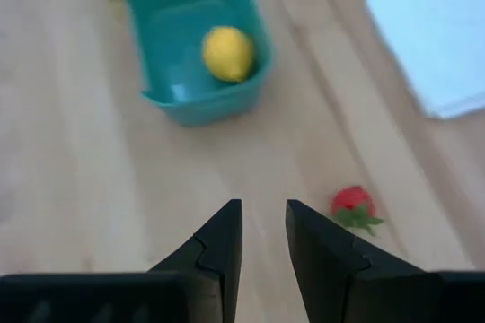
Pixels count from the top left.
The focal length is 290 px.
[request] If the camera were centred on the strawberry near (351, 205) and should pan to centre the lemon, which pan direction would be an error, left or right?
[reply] Right.
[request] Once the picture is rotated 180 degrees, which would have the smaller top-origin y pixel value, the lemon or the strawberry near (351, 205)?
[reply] The strawberry.
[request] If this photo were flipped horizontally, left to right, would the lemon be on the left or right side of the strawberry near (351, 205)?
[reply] Right.
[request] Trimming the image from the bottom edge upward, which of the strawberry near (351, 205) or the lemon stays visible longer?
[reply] The lemon.
